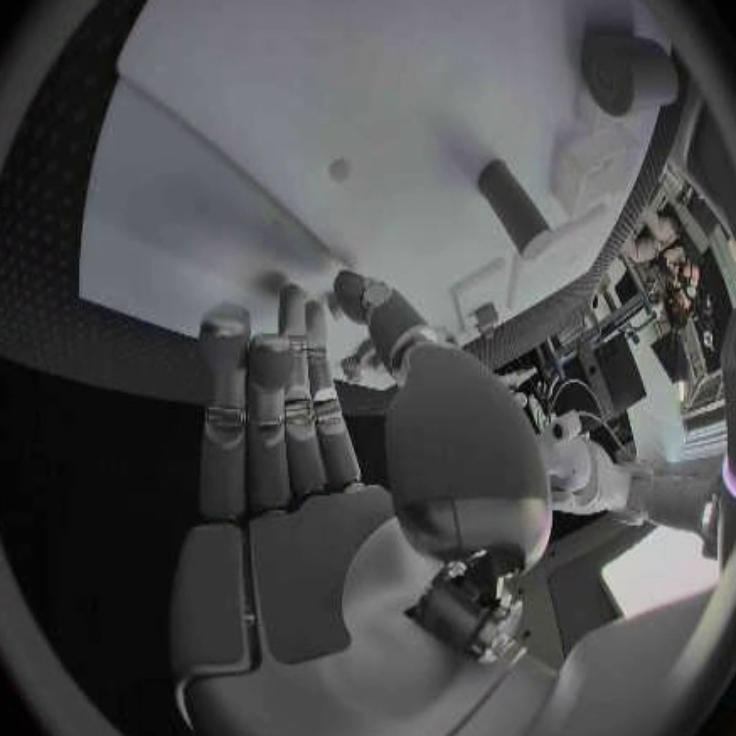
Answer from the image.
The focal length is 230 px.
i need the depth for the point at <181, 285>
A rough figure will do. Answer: ~97mm
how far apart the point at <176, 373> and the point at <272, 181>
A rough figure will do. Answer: ~184mm
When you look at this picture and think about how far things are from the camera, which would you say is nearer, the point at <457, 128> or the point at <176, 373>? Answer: the point at <457, 128>
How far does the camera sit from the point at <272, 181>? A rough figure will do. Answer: ~66mm
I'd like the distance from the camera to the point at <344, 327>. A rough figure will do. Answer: ~186mm
